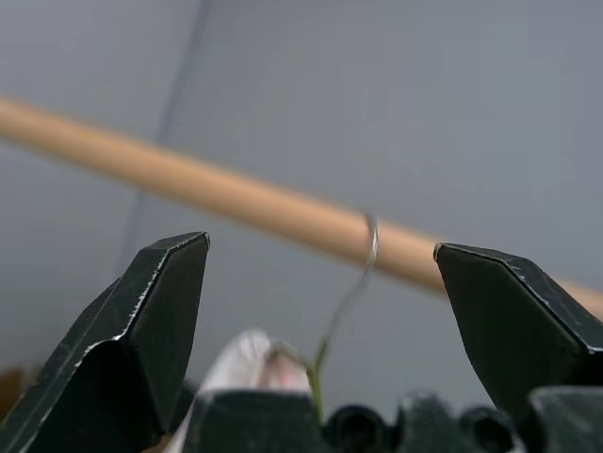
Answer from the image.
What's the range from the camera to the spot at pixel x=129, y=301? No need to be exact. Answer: 6 cm
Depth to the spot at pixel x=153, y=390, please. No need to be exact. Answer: 6 cm
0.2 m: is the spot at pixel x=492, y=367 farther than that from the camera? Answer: no
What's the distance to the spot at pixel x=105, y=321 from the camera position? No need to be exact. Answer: 6 cm
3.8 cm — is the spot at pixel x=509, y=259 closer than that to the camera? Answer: no
